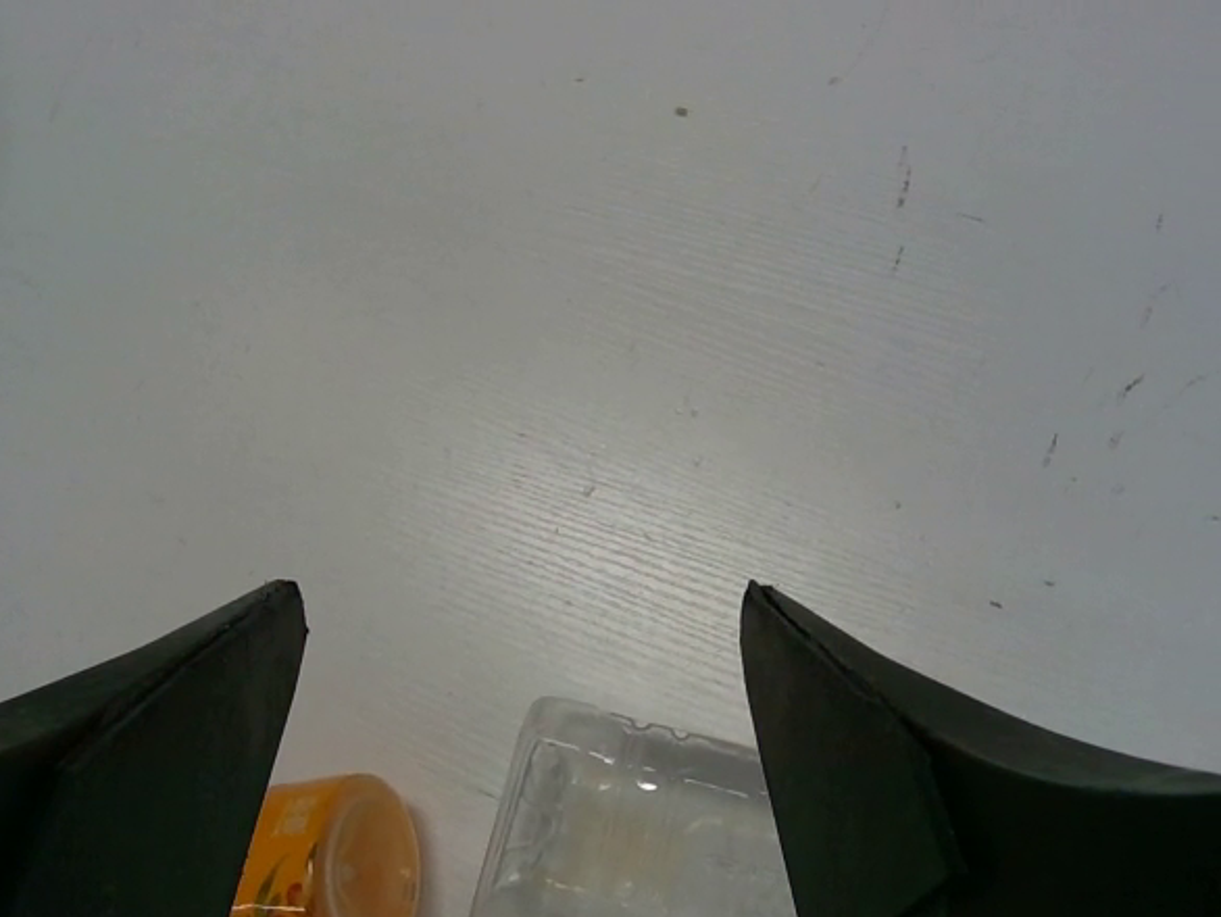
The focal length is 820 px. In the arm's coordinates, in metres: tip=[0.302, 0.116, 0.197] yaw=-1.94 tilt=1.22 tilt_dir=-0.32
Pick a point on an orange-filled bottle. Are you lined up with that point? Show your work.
Orange-filled bottle: pixel (330, 884)
Where the gripper would land, going straight down: (601, 706)
Error right in the picture ≈ -0.078 m
Error up in the picture ≈ -0.060 m
Picture right, in the arm's axes = (cos(yaw), sin(yaw)) = (cos(-1.94), sin(-1.94)) = (-0.361, -0.933)
Picture up, in the arm's axes = (-sin(yaw), cos(yaw)) = (0.933, -0.361)
Move = error right * picture right + error up * picture up = -0.078 * (-0.361, -0.933) + (-0.060) * (0.933, -0.361) = (-0.028, 0.094) m
New position = tip + move = (0.302, 0.116) + (-0.028, 0.094) = (0.274, 0.210) m
Distance to move = sqrt((-0.028)^2 + 0.094^2) = 0.098 m
Lined up (within 0.02 m)? 0.098 >= 0.02, so no
